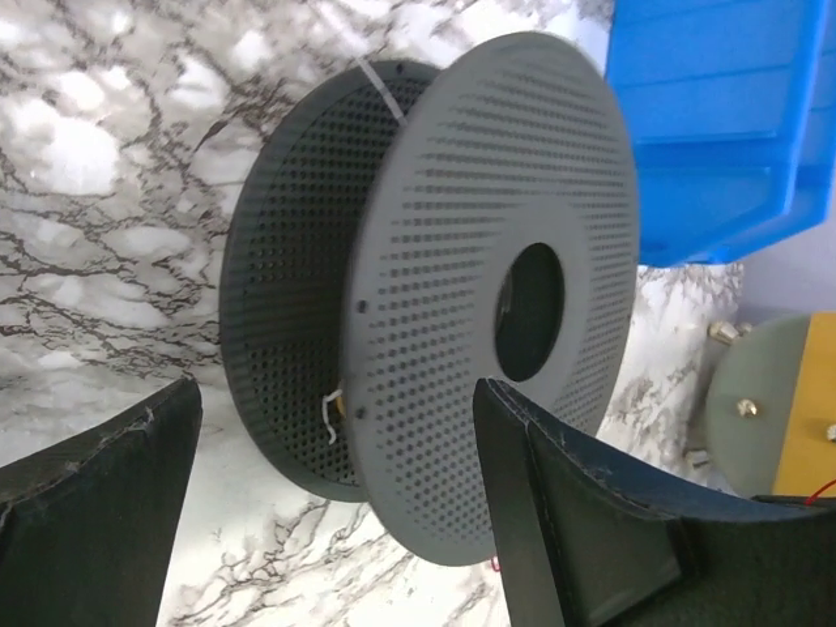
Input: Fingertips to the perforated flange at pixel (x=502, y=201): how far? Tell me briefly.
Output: The perforated flange at pixel (x=502, y=201) sits 0.088 metres from the gripper's fingertips.
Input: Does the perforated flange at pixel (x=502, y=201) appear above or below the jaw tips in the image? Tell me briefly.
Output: The perforated flange at pixel (x=502, y=201) appears above the jaw tips in the image.
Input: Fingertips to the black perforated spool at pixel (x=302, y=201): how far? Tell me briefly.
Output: The black perforated spool at pixel (x=302, y=201) sits 0.090 metres from the gripper's fingertips.
